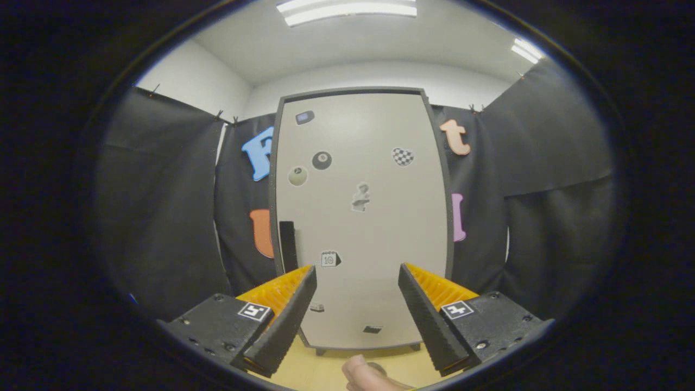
Tell me the distance between the pale ball seen at [297, 175] and pixel [346, 97]. (in millimeters) Roughly is fine. Leave out the unit.
=> 260
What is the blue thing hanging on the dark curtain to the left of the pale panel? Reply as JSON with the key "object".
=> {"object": "a large letter-shaped decoration"}
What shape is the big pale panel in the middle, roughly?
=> An upright rectangle
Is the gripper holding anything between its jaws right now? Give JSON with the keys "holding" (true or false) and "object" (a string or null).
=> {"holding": false, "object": null}
